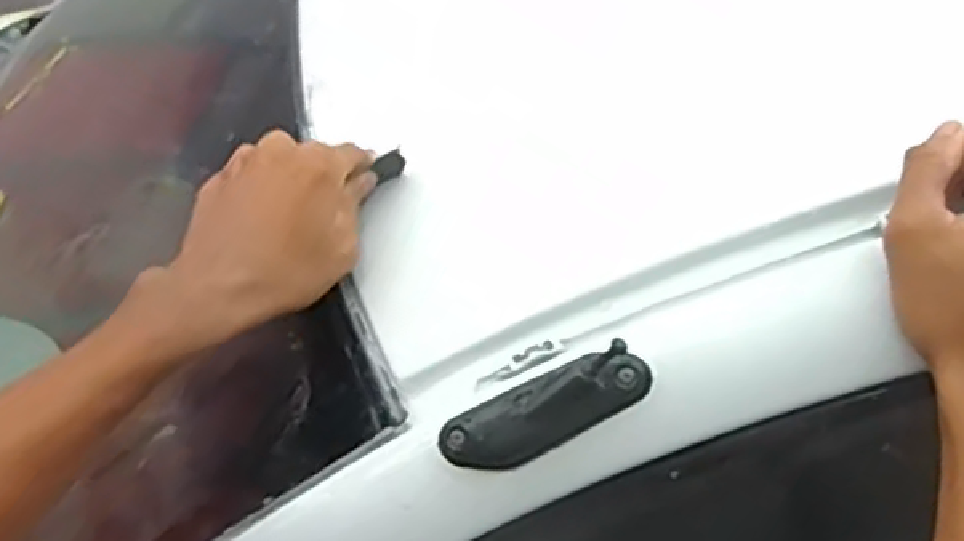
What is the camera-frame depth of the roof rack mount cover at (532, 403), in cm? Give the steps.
Edge pixels: (447, 460), (646, 363)
Actual size parallel to the image plane ≈ 10.2 cm
Size in pixels = √((646 - 447)² + (460 - 363)²) = 221 px
Focal length ≈ 960 px
Depth = focal length × actual size / size in pixels = 960 × 10.2 / 221 = 44.3 cm
